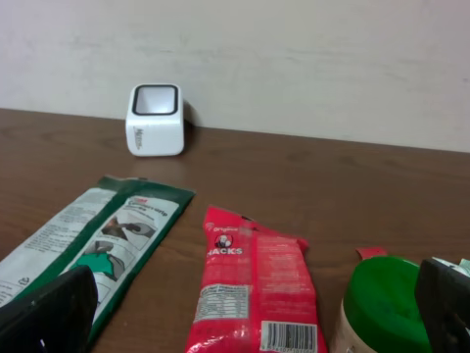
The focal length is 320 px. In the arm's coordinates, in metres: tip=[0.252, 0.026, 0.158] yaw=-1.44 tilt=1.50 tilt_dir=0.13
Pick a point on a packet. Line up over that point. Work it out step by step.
Packet: pixel (257, 304)
Spot straight below the gripper: below the image
Error right in the image: about 0.008 m
Error up in the image: about 0.100 m
Image right, in the arm's axes = (cos(yaw), sin(yaw)) = (cos(-1.44), sin(-1.44)) = (0.130, -0.991)
Image up, in the arm's axes = (-sin(yaw), cos(yaw)) = (0.991, 0.130)
Move = error right * image right + error up * image up = 0.008 * (0.130, -0.991) + 0.100 * (0.991, 0.130) = (0.100, 0.005) m
New position = tip + move = (0.252, 0.026) + (0.100, 0.005) = (0.352, 0.031) m
Length of the move = sqrt(0.100^2 + 0.005^2) = 0.100 m
Lined up before moving (within 0.02 m)? 0.100 >= 0.02, so no
